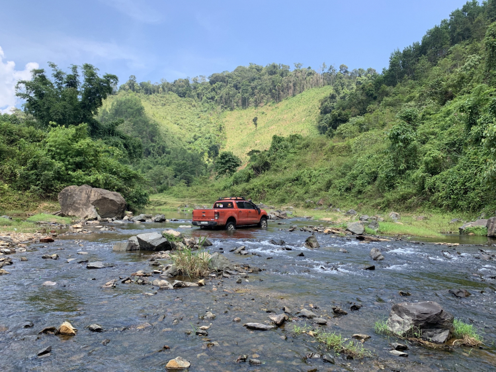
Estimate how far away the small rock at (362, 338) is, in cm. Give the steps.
Edge pixels: (352, 334), (368, 339)
Physical span ≈ 24.6 cm
Span in the image = √((368 − 352)² + (339 − 334)²) = 17 px
Focal length ≈ 300 px
Depth = focal length × physical span / span in the image = 300 × 24.6 / 17 = 434.1 cm
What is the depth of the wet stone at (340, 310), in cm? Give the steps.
Edge pixels: (332, 310), (347, 312)
Physical span ≈ 25.8 cm
Span in the image = √((347 − 332)² + (312 − 310)²) = 15 px
Depth = focal length × physical span / span in the image = 300 × 25.8 / 15 = 516.0 cm
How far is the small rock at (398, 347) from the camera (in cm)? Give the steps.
Edge pixels: (390, 345), (408, 348)
Physical span ≈ 23.6 cm
Span in the image = √((408 − 390)² + (348 − 345)²) = 18 px
Depth = focal length × physical span / span in the image = 300 × 23.6 / 18 = 393.3 cm
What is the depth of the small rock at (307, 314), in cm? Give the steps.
Edge pixels: (297, 312), (316, 316)
Physical span ≈ 34.7 cm
Span in the image = √((316 − 297)² + (316 − 312)²) = 19 px
Depth = focal length × physical span / span in the image = 300 × 34.7 / 19 = 547.9 cm
